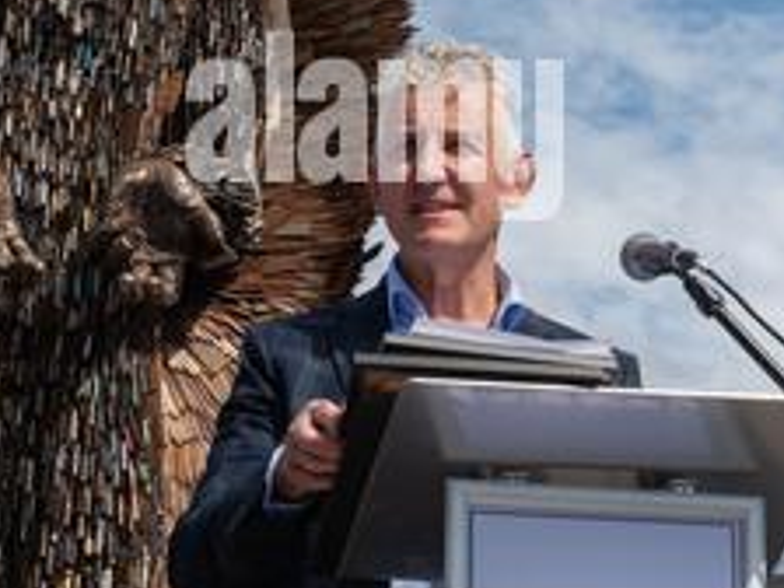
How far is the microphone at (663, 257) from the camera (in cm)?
306.2
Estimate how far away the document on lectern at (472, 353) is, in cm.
225.0
